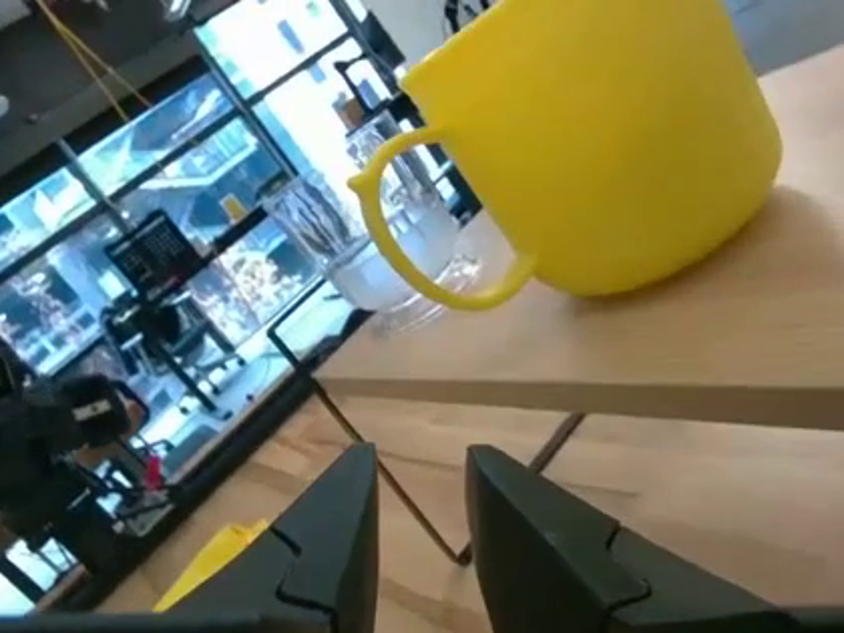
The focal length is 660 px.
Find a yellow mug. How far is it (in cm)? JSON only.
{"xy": [589, 99], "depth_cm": 15.9}
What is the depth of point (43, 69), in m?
4.38
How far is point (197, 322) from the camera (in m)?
4.69
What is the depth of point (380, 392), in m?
0.29
